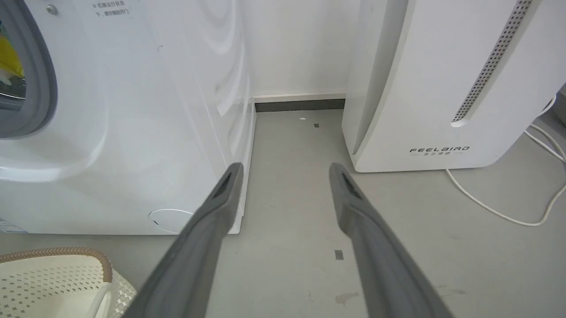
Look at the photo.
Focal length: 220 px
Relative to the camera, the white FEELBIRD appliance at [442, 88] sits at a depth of 0.399 m.
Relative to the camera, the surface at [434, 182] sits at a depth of 0.587 m.
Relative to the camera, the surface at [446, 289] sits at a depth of 0.409 m.
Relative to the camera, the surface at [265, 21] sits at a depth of 0.641 m.
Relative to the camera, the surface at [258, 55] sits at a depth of 0.717 m.
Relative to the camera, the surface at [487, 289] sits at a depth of 0.401 m.
